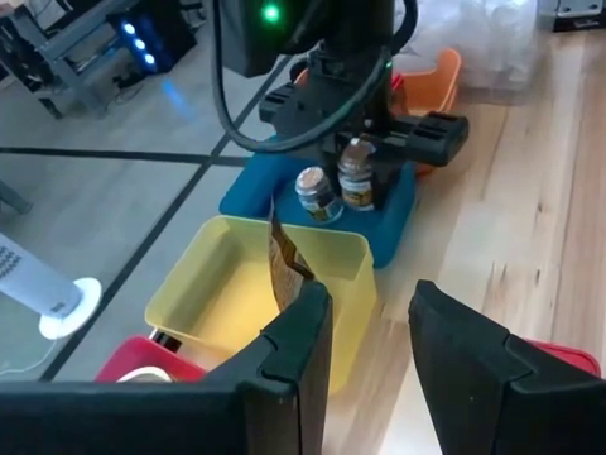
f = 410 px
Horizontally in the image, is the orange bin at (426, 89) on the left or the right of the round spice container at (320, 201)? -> right
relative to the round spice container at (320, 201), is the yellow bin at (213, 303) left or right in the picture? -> left
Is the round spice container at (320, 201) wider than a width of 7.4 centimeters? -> no
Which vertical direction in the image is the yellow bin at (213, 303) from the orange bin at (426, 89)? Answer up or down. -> down
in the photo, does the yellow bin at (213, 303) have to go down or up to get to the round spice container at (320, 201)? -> up
